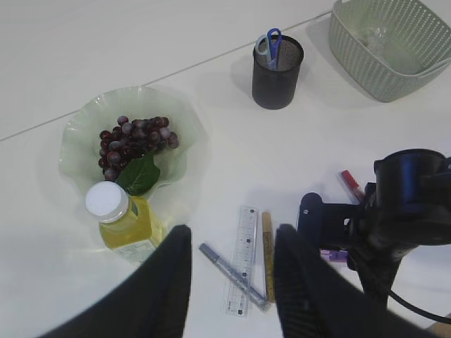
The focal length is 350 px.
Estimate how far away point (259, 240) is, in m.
0.528
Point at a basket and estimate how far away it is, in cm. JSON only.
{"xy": [416, 67], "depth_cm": 65.6}
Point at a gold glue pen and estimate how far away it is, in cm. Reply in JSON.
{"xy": [268, 256], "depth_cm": 51.4}
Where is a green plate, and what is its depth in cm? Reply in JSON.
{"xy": [184, 130], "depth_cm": 58.6}
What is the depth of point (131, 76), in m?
0.693
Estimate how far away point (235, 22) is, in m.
0.749
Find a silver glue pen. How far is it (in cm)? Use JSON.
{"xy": [232, 277], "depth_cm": 50.1}
